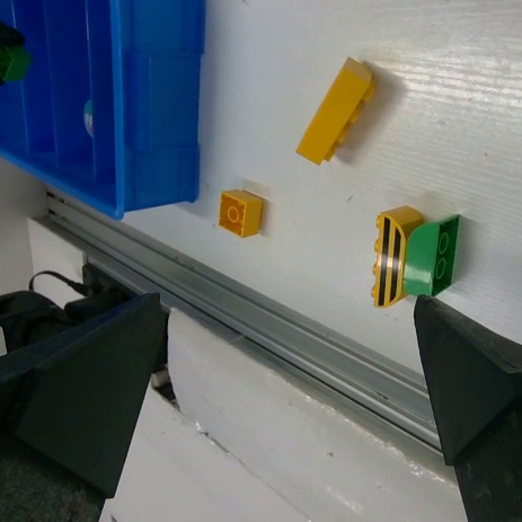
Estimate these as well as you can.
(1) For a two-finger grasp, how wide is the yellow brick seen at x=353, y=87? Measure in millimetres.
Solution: 23mm.
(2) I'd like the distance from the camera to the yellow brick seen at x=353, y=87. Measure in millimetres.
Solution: 267mm.
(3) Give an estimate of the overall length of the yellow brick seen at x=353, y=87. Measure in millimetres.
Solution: 68mm.
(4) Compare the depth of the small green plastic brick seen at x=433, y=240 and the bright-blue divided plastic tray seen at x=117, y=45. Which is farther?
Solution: The bright-blue divided plastic tray.
